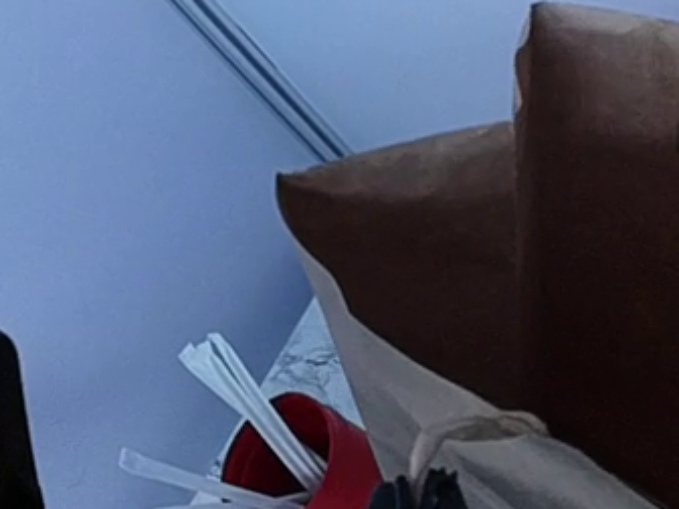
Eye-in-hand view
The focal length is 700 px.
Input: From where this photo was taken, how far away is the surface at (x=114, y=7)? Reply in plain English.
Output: The distance from the camera to the surface at (x=114, y=7) is 67.3 centimetres.
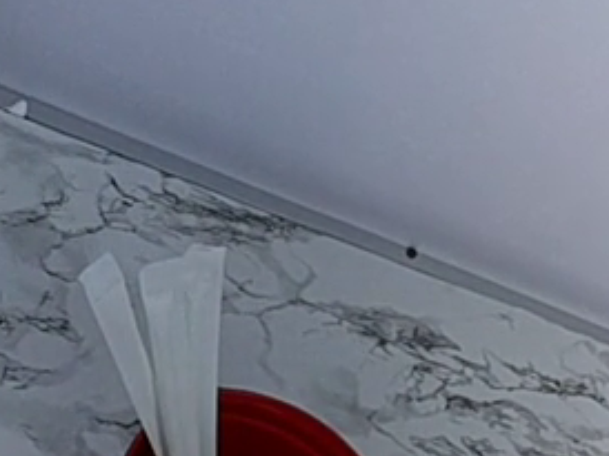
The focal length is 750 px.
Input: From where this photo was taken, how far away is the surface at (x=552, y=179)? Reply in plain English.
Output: The distance from the camera to the surface at (x=552, y=179) is 56.8 centimetres.
